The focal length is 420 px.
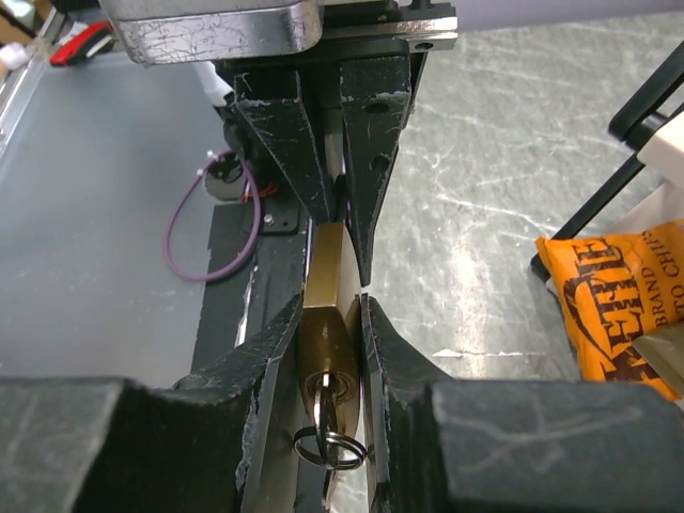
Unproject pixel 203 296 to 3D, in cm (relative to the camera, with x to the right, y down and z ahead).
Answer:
(-17.1, 4.9, 49.1)

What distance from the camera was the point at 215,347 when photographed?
45.9 centimetres

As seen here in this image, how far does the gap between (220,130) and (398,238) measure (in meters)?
0.316

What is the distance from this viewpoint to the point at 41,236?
1.864ft

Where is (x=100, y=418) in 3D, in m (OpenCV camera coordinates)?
(-0.021, 0.014, 0.035)

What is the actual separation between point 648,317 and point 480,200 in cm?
21.4

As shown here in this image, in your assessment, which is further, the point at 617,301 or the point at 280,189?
the point at 280,189

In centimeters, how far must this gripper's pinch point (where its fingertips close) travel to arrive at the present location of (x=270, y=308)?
33.9

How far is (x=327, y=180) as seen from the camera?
0.176 meters

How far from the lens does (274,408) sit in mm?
91

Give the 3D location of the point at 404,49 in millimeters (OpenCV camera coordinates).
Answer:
(17, -64, 131)

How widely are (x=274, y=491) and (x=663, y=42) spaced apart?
30.11 inches

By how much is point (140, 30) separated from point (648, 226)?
19.39 inches

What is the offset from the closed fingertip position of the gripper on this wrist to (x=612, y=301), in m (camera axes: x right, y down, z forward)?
(0.239, 0.024, 0.221)

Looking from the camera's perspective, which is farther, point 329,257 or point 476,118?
point 476,118

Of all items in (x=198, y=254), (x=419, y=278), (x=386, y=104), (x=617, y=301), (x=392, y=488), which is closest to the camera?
(x=392, y=488)

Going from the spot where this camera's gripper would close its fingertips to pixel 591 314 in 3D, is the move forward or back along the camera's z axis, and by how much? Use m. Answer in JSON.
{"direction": "forward", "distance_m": 0.222}

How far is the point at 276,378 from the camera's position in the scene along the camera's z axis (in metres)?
0.090

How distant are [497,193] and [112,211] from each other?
0.508 m

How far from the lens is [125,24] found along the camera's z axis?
80 mm

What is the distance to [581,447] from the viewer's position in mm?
30

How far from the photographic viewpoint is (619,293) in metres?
0.371

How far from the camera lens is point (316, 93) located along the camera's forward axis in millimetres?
152

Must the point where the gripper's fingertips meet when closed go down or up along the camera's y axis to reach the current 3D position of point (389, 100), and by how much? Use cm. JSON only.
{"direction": "up", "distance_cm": 6.7}

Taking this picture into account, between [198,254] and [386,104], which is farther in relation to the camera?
[198,254]

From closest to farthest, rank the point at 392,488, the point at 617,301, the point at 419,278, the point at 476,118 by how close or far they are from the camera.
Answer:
the point at 392,488
the point at 617,301
the point at 419,278
the point at 476,118

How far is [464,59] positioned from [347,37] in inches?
22.31
